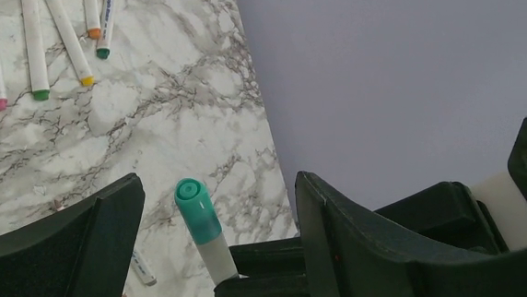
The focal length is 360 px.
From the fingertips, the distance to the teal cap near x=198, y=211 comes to 2 centimetres.
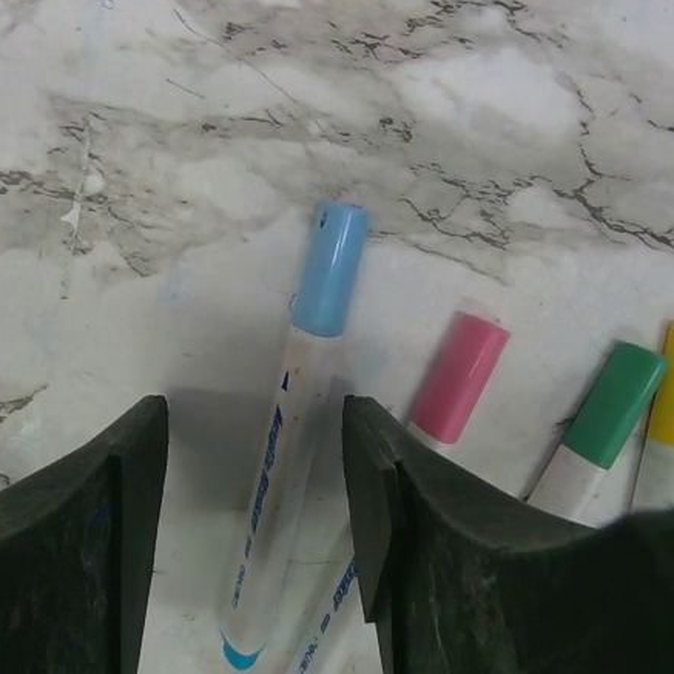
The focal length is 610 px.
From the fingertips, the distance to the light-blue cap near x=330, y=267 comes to 4 centimetres.
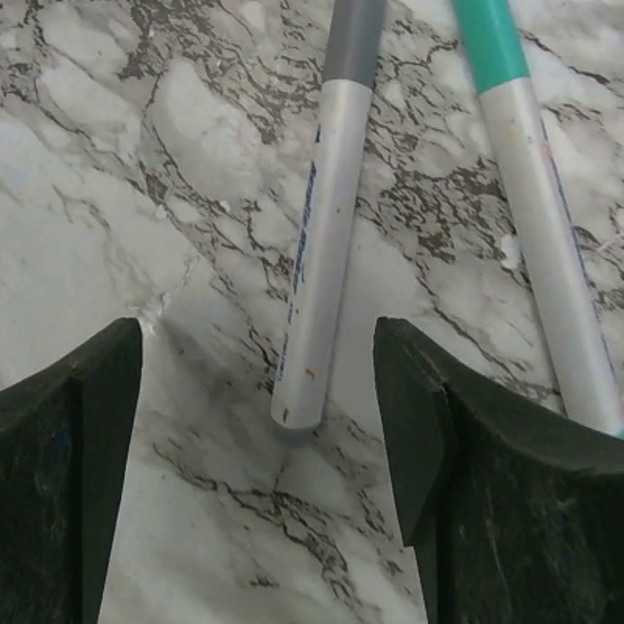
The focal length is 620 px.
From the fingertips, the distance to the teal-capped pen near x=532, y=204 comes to 7 centimetres.
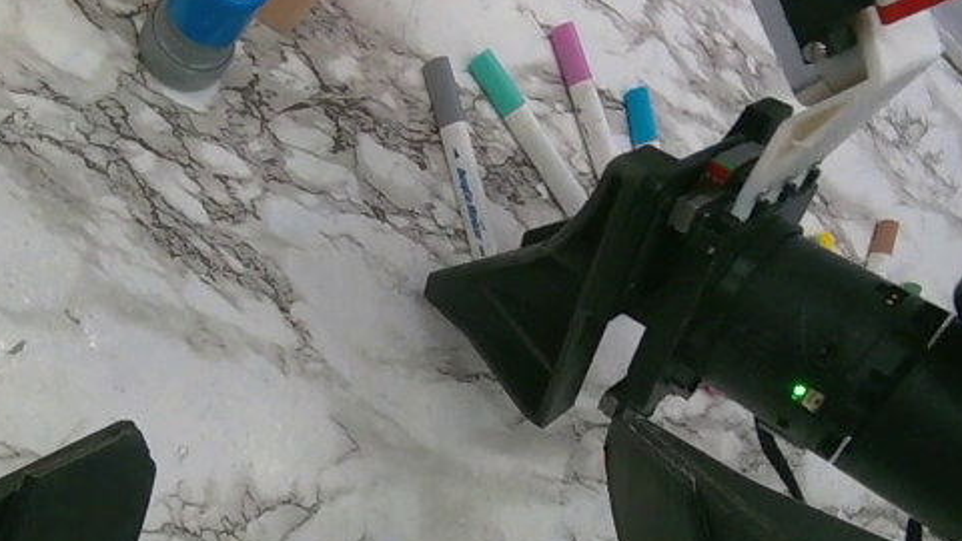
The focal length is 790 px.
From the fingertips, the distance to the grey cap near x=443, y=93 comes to 24 centimetres.
